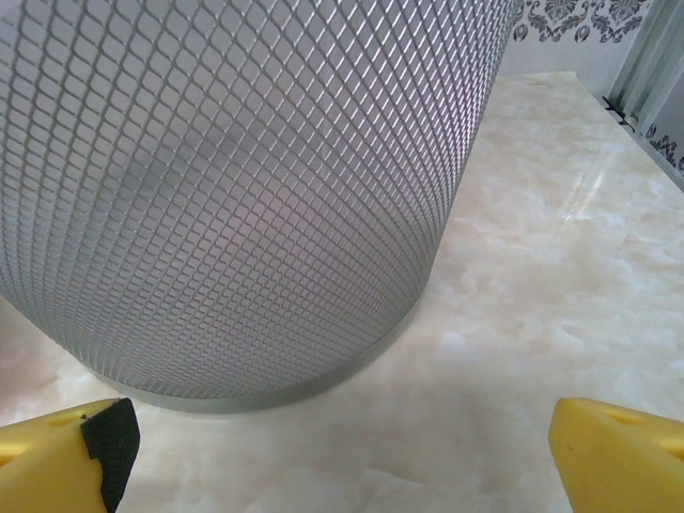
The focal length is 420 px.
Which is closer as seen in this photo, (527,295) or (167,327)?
(167,327)

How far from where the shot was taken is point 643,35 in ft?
1.308

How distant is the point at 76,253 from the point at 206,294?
0.032m

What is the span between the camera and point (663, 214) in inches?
11.03

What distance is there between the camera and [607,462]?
0.249 feet

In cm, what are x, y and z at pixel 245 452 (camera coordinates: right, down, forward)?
(-4.0, 7.9, 17.1)

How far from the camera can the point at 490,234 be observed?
264 mm

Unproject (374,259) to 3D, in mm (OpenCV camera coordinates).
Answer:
(10, -1, 132)

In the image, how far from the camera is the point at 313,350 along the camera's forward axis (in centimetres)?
15.4

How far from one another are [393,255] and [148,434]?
0.130m

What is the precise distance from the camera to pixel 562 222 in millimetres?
273

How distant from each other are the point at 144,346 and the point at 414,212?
0.311ft

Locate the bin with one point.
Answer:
(246, 182)

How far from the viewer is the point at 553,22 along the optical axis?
0.397m

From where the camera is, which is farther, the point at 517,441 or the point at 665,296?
the point at 665,296

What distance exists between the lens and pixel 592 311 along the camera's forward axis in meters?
0.223

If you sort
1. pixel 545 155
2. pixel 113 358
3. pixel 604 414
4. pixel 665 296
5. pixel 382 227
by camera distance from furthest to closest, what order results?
pixel 545 155 → pixel 665 296 → pixel 113 358 → pixel 382 227 → pixel 604 414
